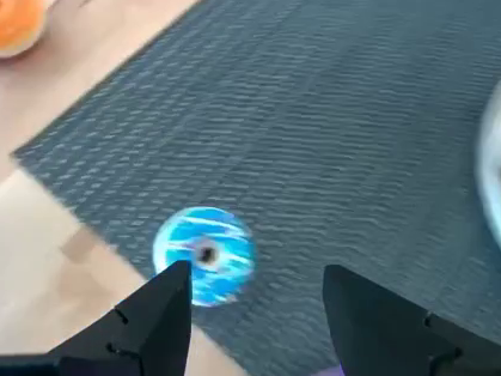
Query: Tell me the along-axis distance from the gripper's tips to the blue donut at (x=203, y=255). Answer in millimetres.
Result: The blue donut at (x=203, y=255): 82 mm.
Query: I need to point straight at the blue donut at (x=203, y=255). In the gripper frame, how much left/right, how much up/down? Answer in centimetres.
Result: The sideways and vertical offset from the gripper's axis to the blue donut at (x=203, y=255) is 2.3 cm to the left and 3.3 cm down.
